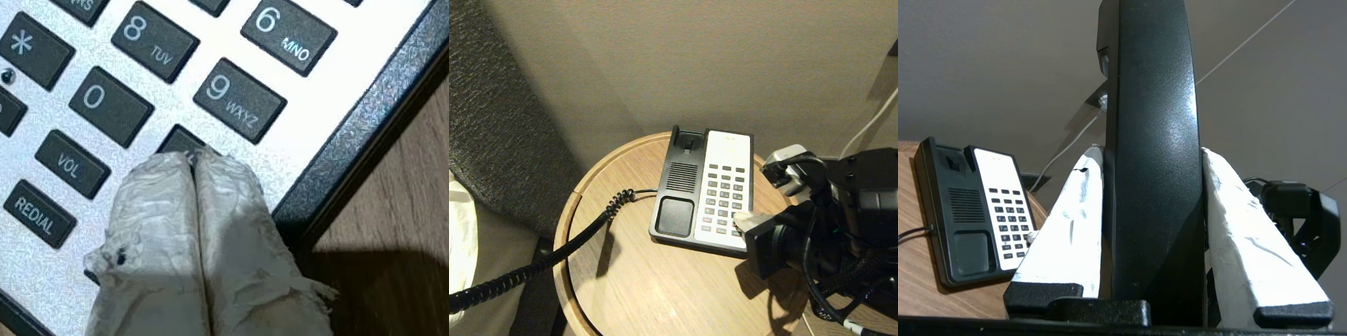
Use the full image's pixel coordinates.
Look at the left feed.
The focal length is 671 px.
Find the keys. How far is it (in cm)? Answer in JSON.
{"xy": [153, 40], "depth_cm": 12.2}
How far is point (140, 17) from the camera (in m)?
0.122
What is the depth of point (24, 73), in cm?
12.9
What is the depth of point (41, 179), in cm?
12.9
